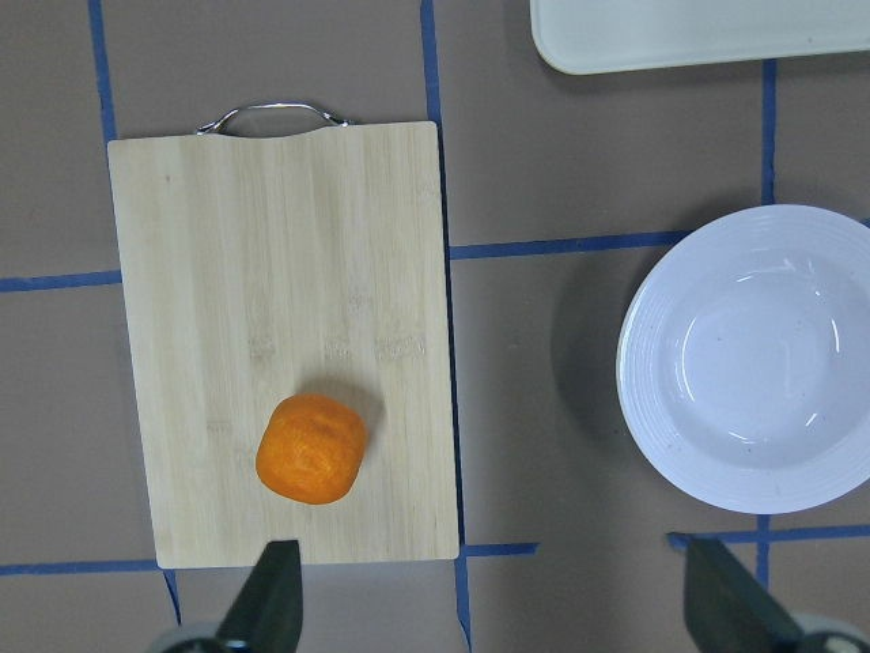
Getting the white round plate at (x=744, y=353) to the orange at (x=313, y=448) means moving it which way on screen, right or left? left
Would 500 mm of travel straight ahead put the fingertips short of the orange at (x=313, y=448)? No
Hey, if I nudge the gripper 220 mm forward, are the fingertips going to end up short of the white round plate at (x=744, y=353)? Yes
